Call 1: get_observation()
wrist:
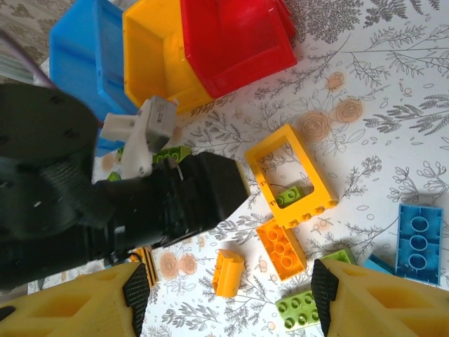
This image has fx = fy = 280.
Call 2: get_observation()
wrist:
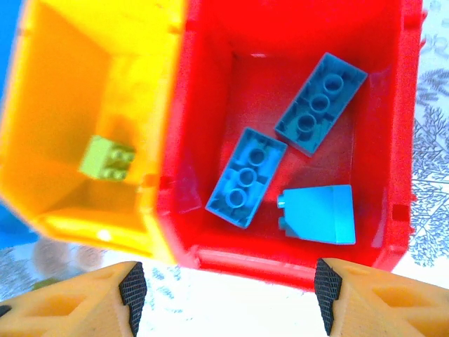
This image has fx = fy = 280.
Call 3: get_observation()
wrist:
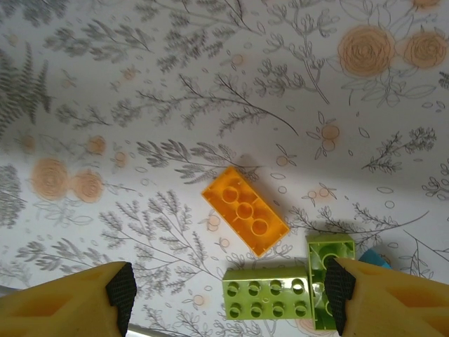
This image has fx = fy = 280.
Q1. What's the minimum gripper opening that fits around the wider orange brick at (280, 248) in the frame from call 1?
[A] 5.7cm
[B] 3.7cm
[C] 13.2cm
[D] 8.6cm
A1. B

